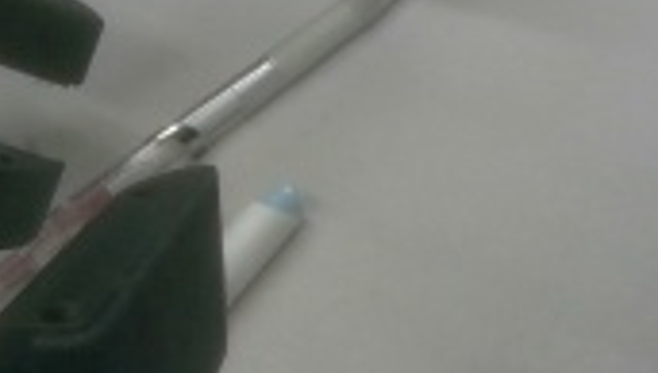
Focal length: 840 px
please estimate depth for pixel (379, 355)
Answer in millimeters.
183 mm
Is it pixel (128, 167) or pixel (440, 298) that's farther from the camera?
pixel (128, 167)
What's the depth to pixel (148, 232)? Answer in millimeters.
83 mm
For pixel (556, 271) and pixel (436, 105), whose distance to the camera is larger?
pixel (436, 105)
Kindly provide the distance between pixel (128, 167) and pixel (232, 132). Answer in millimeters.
30 mm
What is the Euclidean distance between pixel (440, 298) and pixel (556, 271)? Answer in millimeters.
27 mm
